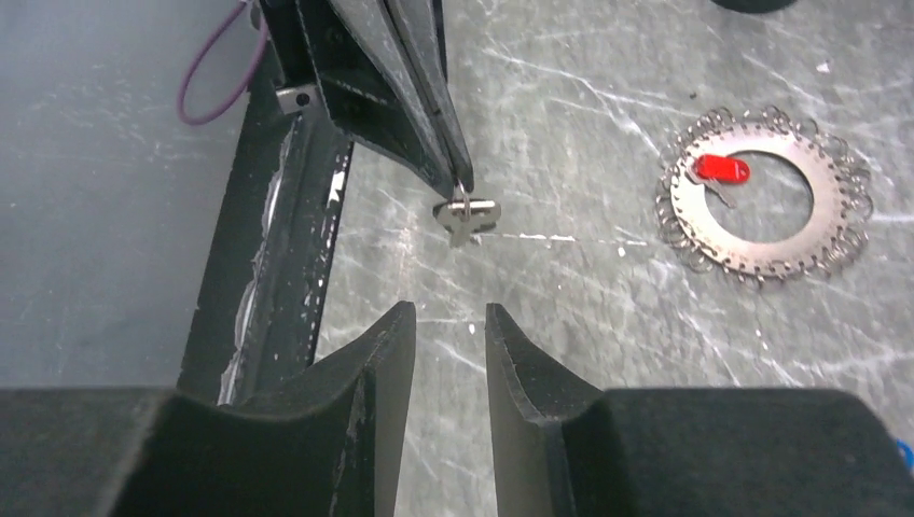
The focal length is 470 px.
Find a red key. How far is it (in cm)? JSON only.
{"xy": [724, 169], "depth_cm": 39.9}
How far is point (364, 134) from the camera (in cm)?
19.6
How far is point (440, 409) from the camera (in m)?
0.379
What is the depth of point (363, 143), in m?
0.197
